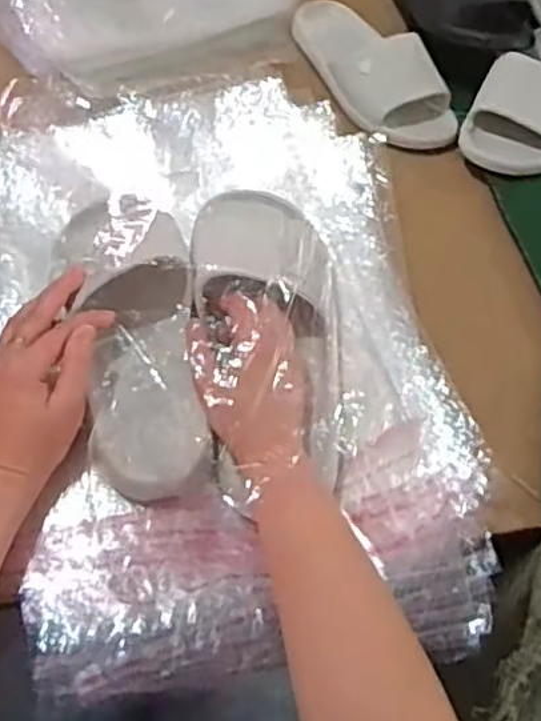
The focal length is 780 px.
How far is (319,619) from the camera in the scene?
0.482m

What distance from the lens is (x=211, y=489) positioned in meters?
0.576

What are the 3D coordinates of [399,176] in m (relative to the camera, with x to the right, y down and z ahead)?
(0.123, -0.177, 0.743)

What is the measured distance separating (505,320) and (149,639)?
1.292 feet

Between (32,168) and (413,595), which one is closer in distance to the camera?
(413,595)

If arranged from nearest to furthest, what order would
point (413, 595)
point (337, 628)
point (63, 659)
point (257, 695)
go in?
point (337, 628) → point (63, 659) → point (413, 595) → point (257, 695)

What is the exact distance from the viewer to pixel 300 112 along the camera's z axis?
0.726 meters

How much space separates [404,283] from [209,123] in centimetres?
23.5

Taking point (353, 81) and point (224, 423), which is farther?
point (353, 81)

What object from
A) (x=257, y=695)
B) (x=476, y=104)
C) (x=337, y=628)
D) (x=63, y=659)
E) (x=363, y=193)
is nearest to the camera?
(x=337, y=628)

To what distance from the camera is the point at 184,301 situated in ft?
1.967

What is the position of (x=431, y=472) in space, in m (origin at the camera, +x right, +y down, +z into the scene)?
(0.114, 0.078, 0.580)

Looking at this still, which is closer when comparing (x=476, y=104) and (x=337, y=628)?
(x=337, y=628)

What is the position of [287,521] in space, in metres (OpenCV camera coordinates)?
(0.010, 0.100, 0.513)

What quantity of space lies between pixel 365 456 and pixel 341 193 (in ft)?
0.814

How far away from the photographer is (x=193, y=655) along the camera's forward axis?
53.2 centimetres

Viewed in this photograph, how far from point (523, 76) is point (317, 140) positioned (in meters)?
0.254

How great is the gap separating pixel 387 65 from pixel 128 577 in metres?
0.580

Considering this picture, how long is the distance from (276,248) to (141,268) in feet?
0.352

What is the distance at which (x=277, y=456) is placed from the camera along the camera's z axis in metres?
0.527

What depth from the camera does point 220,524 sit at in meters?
0.577

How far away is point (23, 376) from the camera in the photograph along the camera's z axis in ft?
1.746

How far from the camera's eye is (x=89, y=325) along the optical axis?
1.825 ft
